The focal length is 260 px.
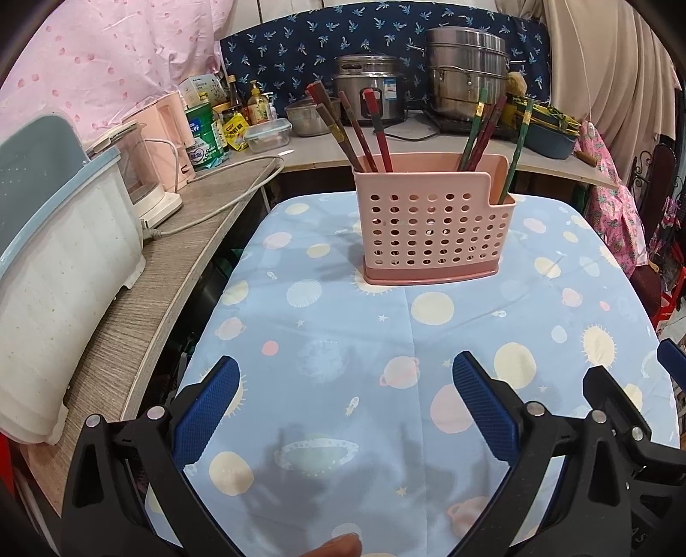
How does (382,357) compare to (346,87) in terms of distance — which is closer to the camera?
(382,357)

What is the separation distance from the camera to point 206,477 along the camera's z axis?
0.174 m

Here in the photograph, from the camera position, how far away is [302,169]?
62.3 centimetres

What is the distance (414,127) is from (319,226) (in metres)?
0.573

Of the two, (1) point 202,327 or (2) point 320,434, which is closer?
(2) point 320,434

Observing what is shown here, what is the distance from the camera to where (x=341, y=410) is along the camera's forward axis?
0.727 ft

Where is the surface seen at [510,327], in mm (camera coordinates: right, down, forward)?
(188, 56, 252)

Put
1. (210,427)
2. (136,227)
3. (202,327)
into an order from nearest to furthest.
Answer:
(210,427) < (136,227) < (202,327)

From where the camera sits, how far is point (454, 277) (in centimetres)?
31.1

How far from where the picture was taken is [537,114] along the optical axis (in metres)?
0.494

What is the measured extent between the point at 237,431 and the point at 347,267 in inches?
9.64

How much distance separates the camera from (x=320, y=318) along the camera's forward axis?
30.1 cm

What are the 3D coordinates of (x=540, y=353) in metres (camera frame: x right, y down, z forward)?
(0.214, 0.083, 0.220)

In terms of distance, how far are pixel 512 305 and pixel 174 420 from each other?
332 mm

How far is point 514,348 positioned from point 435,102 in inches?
31.08

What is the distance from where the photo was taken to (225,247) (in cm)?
57.2

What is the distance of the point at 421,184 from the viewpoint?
0.752 ft

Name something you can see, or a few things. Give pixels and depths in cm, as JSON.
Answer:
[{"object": "wood-grain counter", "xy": [185, 266], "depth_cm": 30.5}, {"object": "pink perforated holder", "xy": [433, 227], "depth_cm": 26.3}, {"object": "pale blue cloth", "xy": [386, 334], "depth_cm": 27.4}]
